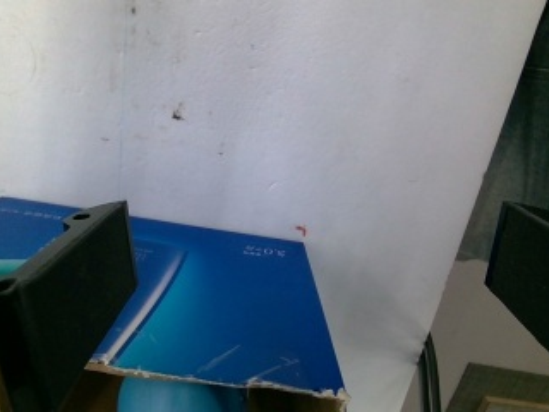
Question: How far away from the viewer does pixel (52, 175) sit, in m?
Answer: 0.290 m

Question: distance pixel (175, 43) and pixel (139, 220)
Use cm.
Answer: 13.7 cm

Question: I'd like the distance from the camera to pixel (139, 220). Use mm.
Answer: 300 mm

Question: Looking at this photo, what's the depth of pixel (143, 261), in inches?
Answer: 9.4 in

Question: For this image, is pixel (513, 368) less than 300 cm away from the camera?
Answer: yes

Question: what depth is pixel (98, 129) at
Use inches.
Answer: 11.1 in

